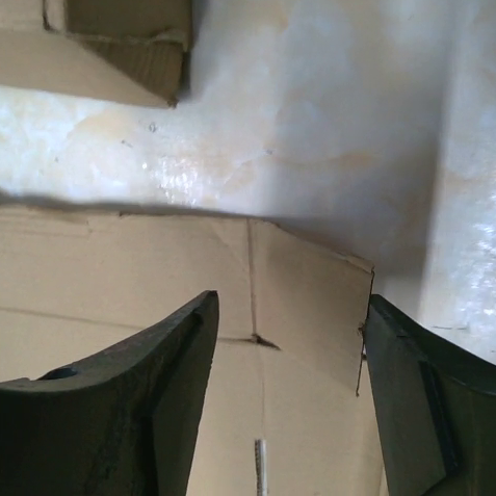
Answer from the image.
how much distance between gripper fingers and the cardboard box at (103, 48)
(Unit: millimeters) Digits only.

97

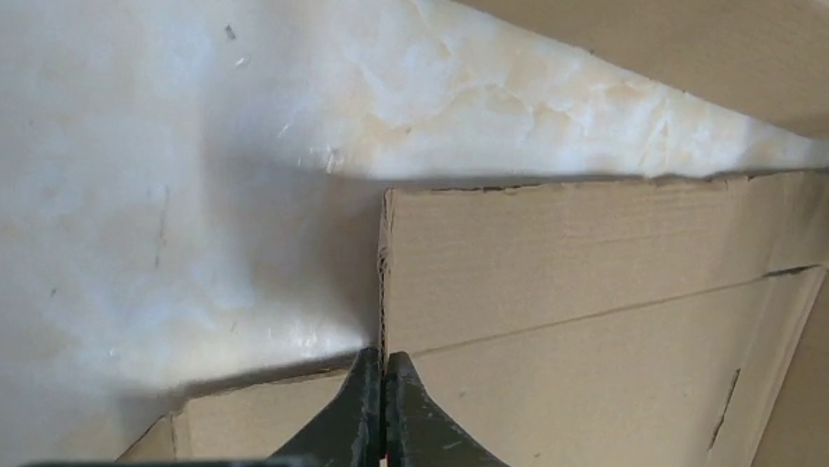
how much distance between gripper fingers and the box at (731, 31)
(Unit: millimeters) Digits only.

141

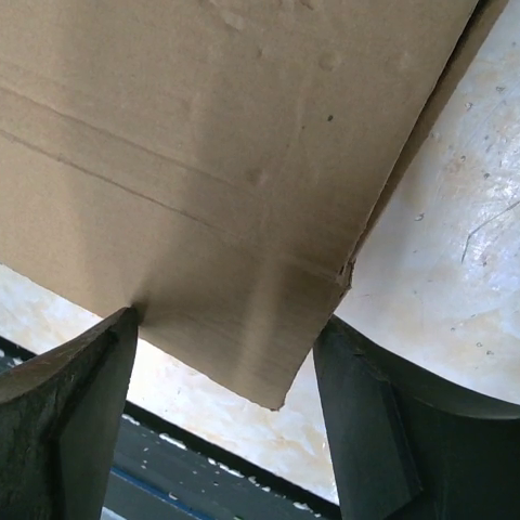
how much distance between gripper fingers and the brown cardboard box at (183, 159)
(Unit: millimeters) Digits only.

61

